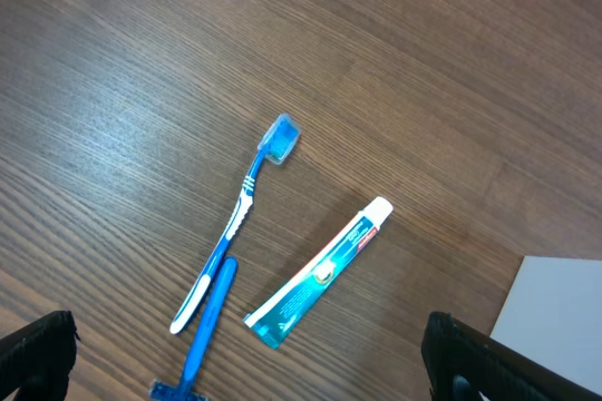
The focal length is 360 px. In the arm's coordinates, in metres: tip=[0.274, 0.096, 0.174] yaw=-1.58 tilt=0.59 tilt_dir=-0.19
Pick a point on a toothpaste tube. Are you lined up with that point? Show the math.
Toothpaste tube: pixel (271, 322)
Where the gripper would land: (220, 275)
Gap right in the picture ≈ 0.039 m
Gap up in the picture ≈ -0.035 m
Picture right, in the arm's axes = (cos(yaw), sin(yaw)) = (cos(-1.58), sin(-1.58)) = (-0.009, -1.000)
Picture up, in the arm's axes = (-sin(yaw), cos(yaw)) = (1.000, -0.009)
Move = gap right × picture right + gap up × picture up = 0.039 × (-0.009, -1.000) + (-0.035) × (1.000, -0.009) = (-0.035, -0.039) m
Target = tip + move = (0.274, 0.096) + (-0.035, -0.039) = (0.239, 0.057) m
Length of the move = √((-0.035)² + (-0.039)²) = 0.052 m
Lined up (within 0.02 m)? 0.052 ≥ 0.02, so no
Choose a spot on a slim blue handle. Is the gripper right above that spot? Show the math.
Slim blue handle: pixel (212, 311)
Where the gripper would land: (220, 275)
Gap right in the picture ≈ -0.005 m
Gap up in the picture ≈ -0.025 m
Picture right, in the arm's axes = (cos(yaw), sin(yaw)) = (cos(-1.58), sin(-1.58)) = (-0.009, -1.000)
Picture up, in the arm's axes = (-sin(yaw), cos(yaw)) = (1.000, -0.009)
Move = gap right × picture right + gap up × picture up = -0.005 × (-0.009, -1.000) + (-0.025) × (1.000, -0.009) = (-0.025, 0.005) m
Target = tip + move = (0.274, 0.096) + (-0.025, 0.005) = (0.249, 0.101) m
Length of the move = √((-0.025)² + 0.005²) = 0.025 m
Lined up (within 0.02 m)? 0.025 ≥ 0.02, so no
